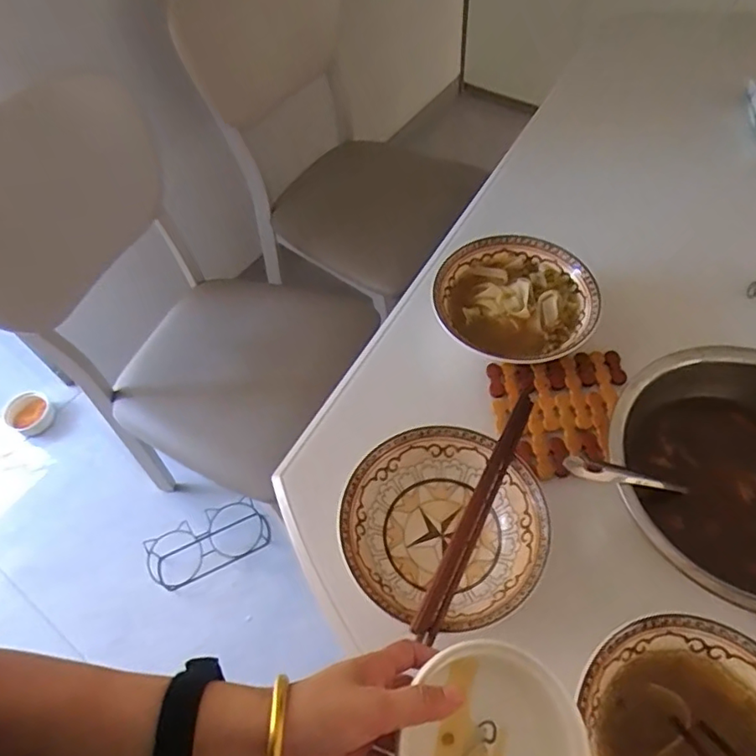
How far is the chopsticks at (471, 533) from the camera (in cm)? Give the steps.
Endpoints: (532, 391), (418, 641)
Real size ≈ 23.9 cm
Size in the image = √((532 − 418)² + (641 − 391)²) = 275 px
Focal length ≈ 560 px
Distance = focal length × real size ÷ size in the image = 560 × 23.9 ÷ 275 = 48.7 cm
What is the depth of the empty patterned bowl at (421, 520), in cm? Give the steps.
Endpoints: (338, 529), (550, 529)
Real size ≈ 19.2 cm
Size in the image = 550 − 338 = 212 px
Distance = focal length × real size ÷ size in the image = 560 × 19.2 ÷ 212 = 50.7 cm
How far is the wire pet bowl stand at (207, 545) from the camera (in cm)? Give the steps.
Endpoints: (148, 572), (265, 514)
Real size ≈ 29.9 cm
Size in the image = √((265 − 148)² + (572 − 514)²) = 131 px
Distance = focal length × real size ÷ size in the image = 560 × 29.9 ÷ 131 = 127.8 cm
